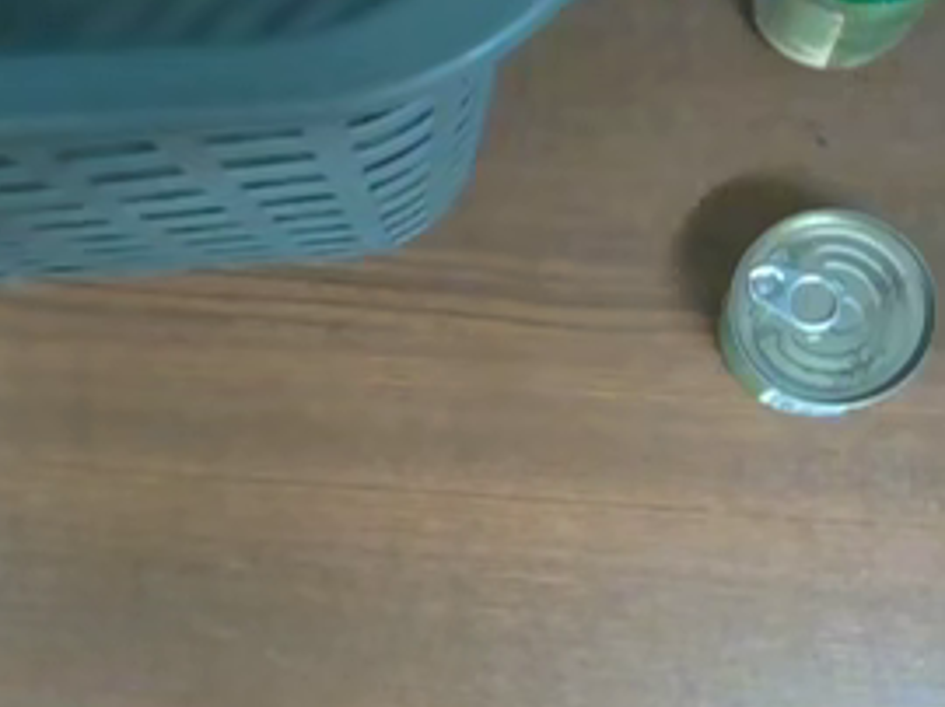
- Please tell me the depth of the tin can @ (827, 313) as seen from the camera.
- about 42.9 cm
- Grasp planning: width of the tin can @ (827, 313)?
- about 7.5 cm
